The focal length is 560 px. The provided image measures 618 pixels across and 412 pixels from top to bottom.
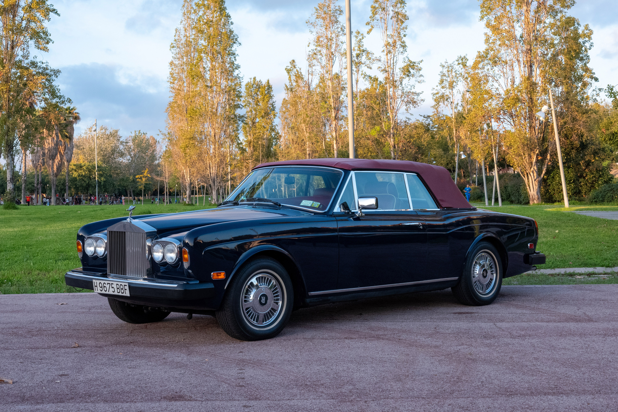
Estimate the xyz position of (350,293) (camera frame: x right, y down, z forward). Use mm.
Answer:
(429, 900, 5734)

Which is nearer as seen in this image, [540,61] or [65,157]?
[540,61]

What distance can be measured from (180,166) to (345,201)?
188 feet

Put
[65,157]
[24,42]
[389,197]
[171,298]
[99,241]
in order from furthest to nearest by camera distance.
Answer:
[65,157] > [24,42] > [389,197] > [99,241] > [171,298]

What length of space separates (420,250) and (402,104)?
107 ft

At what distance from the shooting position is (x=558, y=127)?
42688 millimetres

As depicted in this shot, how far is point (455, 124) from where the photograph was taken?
63.9 m

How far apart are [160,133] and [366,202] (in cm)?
6276

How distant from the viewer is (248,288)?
505cm

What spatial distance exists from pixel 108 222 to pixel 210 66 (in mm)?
38053

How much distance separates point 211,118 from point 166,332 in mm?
38451

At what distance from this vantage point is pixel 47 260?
1230 centimetres

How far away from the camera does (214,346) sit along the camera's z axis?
4.98 m

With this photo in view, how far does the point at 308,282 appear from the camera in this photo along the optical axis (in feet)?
17.7

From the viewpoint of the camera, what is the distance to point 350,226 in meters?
5.74

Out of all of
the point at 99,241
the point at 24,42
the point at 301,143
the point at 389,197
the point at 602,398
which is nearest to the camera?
the point at 602,398

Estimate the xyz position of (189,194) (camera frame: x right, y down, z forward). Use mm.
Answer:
(-12908, -1213, 60062)

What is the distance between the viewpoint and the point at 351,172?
6.13 m

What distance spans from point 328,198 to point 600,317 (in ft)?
11.0

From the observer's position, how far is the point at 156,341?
5.16 m

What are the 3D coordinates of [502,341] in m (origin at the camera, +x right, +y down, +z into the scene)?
(1.79, 1.25, 5.15)

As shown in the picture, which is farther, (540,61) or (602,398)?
(540,61)

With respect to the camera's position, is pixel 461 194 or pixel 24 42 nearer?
pixel 461 194
